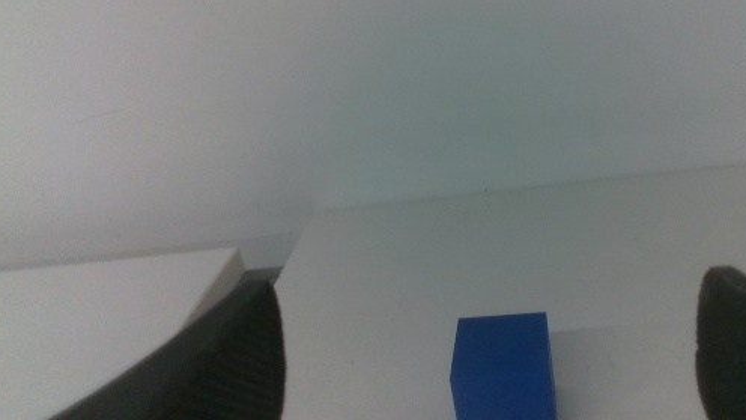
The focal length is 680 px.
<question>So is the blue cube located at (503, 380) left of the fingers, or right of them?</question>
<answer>The blue cube located at (503, 380)? right.</answer>
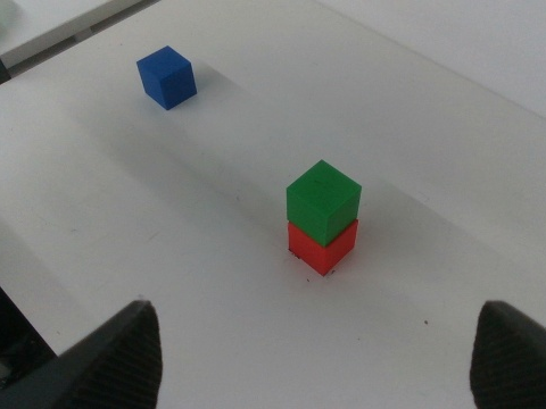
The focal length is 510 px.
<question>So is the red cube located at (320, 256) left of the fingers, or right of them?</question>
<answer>The red cube located at (320, 256)? right.</answer>
